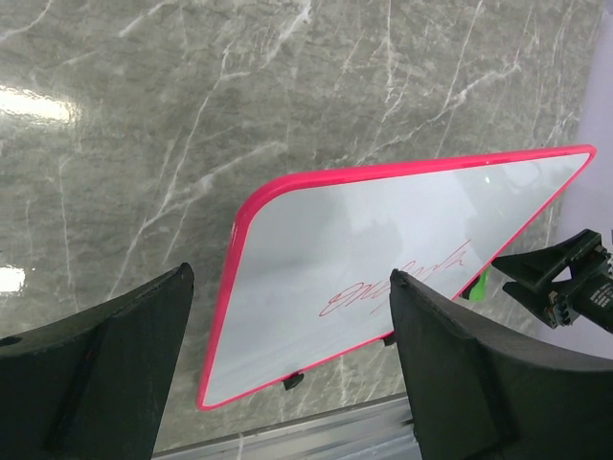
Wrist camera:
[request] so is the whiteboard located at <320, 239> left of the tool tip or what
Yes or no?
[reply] No
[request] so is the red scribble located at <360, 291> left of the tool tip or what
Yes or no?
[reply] No
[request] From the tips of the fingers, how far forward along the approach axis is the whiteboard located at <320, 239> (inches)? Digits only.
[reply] 2.0
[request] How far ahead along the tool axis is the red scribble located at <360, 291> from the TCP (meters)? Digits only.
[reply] 0.078
